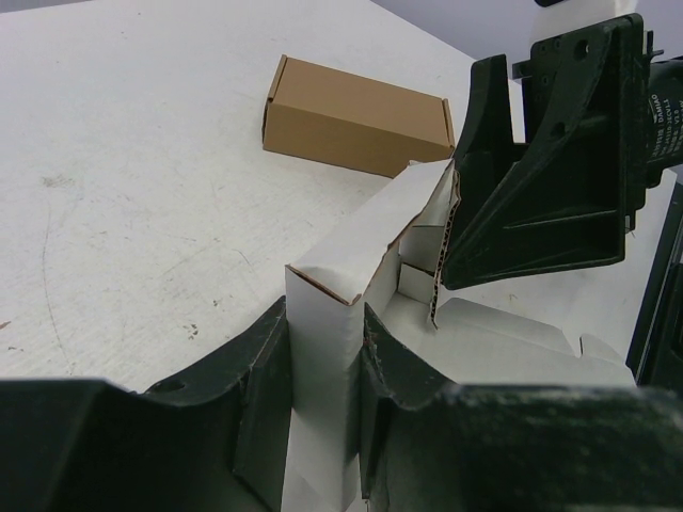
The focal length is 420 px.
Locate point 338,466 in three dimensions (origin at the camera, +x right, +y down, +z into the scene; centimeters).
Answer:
(0.0, 6.3, 12.7)

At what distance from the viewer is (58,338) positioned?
25.5cm

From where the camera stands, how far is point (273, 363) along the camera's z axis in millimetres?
100

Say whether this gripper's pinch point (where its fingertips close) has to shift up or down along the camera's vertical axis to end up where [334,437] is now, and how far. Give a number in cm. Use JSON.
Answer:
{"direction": "down", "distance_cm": 3.5}

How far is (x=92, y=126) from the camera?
376 mm

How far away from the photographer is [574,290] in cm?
39.1

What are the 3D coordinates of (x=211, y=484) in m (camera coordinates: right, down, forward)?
(-0.019, 0.033, 0.062)

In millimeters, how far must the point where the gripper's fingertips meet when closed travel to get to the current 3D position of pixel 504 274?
95

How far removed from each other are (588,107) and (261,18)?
54.3 cm

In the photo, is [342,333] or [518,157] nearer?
[342,333]

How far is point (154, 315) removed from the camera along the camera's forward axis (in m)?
0.279

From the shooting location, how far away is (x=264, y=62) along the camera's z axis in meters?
0.515

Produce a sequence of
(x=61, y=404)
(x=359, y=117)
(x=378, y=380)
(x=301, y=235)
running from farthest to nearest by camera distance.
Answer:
(x=359, y=117), (x=301, y=235), (x=378, y=380), (x=61, y=404)

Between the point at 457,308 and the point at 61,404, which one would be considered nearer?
the point at 61,404

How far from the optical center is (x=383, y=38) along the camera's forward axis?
645 mm

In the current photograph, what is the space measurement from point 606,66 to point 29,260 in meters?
0.348

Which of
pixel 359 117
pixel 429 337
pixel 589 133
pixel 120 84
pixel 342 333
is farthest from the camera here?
pixel 120 84

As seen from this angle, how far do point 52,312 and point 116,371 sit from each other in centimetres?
6.1

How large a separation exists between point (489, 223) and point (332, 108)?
9.83 inches

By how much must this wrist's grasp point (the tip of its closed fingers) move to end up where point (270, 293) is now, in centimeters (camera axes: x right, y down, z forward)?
(-4.6, 0.7, 16.2)

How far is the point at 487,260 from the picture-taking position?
0.637ft

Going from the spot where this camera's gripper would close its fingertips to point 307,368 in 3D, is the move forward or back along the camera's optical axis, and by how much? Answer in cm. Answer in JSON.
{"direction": "back", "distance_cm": 2.7}

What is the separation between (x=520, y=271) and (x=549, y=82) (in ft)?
0.298

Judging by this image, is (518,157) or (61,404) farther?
(518,157)

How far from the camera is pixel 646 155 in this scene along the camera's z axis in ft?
0.590

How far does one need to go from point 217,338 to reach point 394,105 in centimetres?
28.6

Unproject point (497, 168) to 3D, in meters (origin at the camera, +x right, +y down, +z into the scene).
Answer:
(0.088, -0.051, 0.231)
